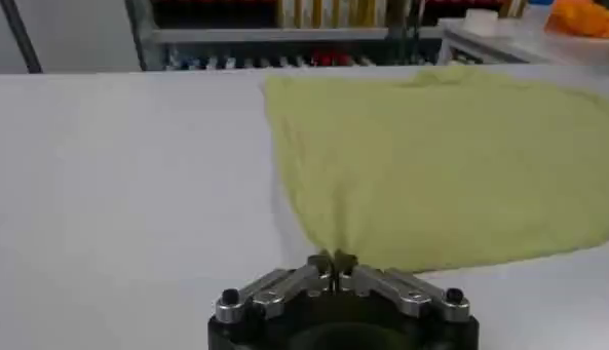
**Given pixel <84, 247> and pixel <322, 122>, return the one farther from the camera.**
That's pixel <322, 122>.

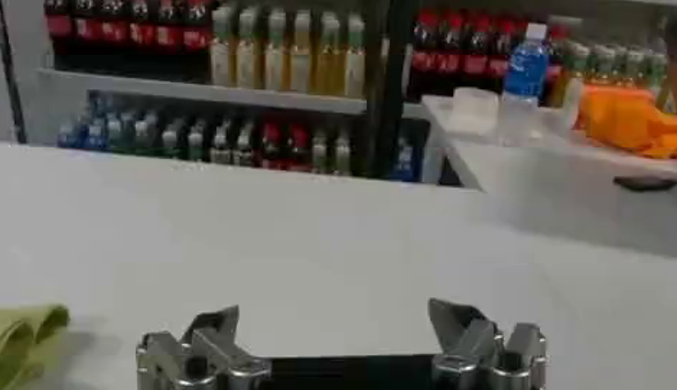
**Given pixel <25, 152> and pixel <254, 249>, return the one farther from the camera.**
That's pixel <25, 152>.

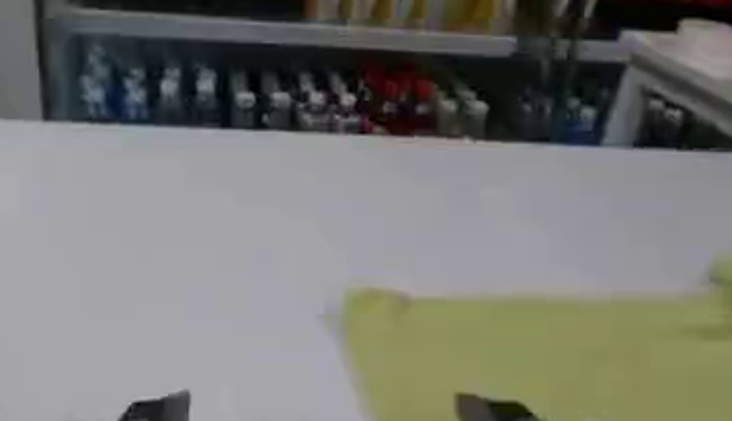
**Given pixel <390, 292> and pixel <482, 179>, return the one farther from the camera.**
That's pixel <482, 179>.

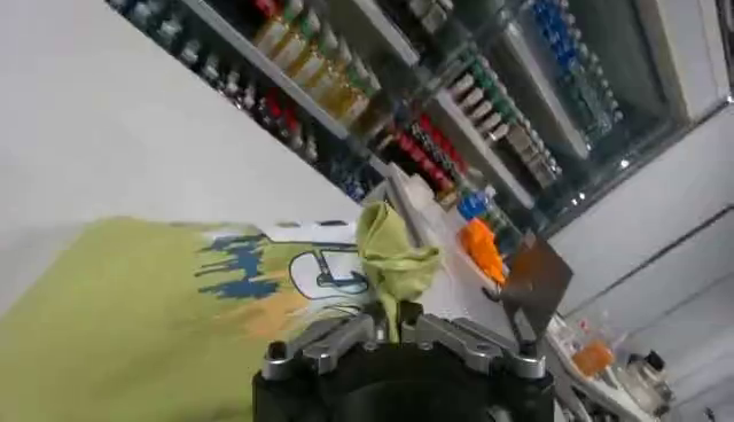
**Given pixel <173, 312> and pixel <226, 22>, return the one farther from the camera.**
That's pixel <226, 22>.

